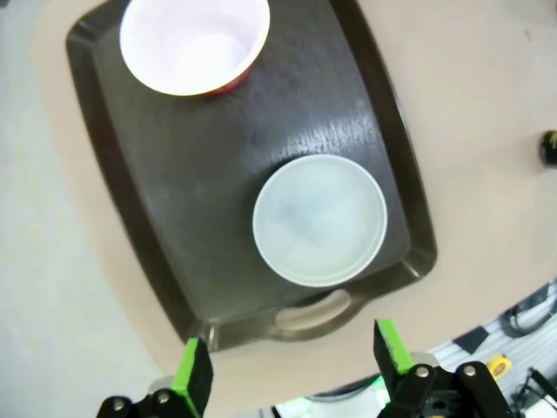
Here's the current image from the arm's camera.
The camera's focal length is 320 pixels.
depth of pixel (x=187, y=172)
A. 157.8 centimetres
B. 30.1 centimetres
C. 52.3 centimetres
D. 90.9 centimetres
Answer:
B
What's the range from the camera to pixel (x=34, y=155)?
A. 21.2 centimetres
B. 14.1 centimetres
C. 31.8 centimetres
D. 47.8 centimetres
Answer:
D
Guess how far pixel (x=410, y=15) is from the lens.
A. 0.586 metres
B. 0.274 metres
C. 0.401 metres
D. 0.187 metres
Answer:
B
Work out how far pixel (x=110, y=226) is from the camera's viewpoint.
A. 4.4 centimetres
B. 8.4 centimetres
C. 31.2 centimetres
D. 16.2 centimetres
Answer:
C
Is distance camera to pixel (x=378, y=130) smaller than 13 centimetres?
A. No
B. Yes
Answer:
A
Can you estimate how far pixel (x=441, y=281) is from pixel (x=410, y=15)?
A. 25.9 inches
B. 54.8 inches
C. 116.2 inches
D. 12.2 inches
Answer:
D
